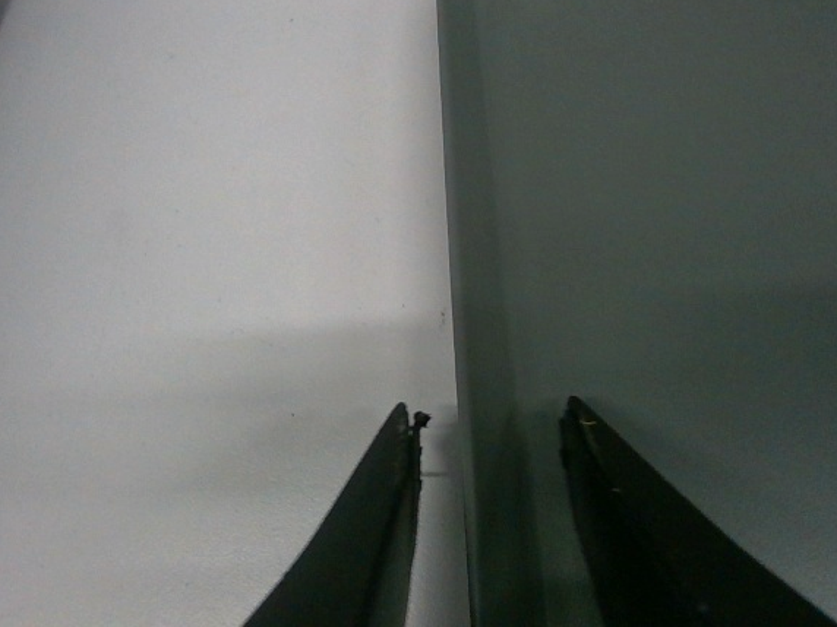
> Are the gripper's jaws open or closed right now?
They are open.
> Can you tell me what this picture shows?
Two dark gripper fingers reach in from the bottom of a dim view, over a pale, lightly speckled surface on the left and a dark grey-green surface on the right.
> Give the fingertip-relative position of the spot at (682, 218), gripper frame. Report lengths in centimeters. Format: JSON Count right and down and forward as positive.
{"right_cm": 4.3, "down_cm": -2.2, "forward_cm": 3.5}
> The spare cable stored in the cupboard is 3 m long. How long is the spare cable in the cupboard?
3 m
